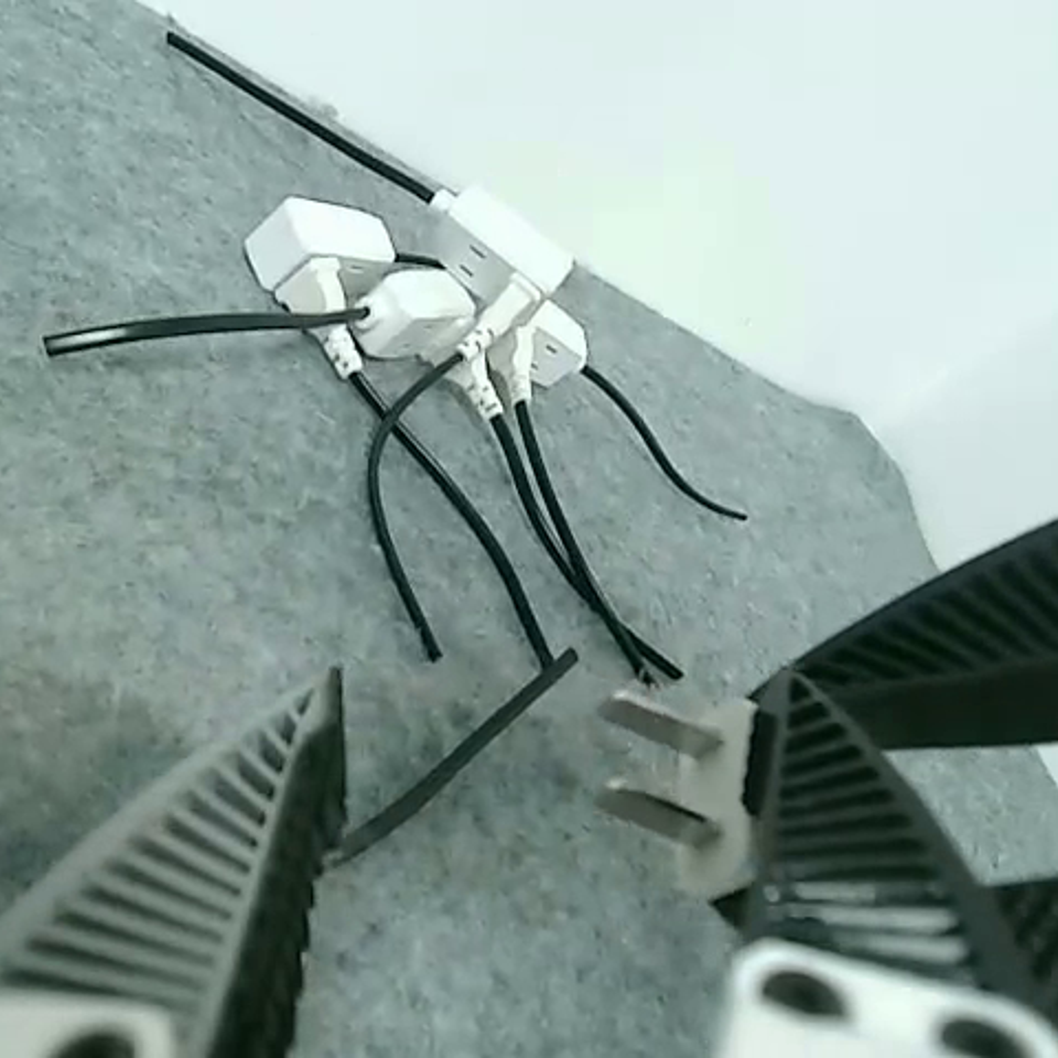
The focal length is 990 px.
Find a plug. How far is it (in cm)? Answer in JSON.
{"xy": [419, 307], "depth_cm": 35.9}
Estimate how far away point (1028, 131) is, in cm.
57.5
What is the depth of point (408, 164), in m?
0.495
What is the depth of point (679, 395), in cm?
55.7
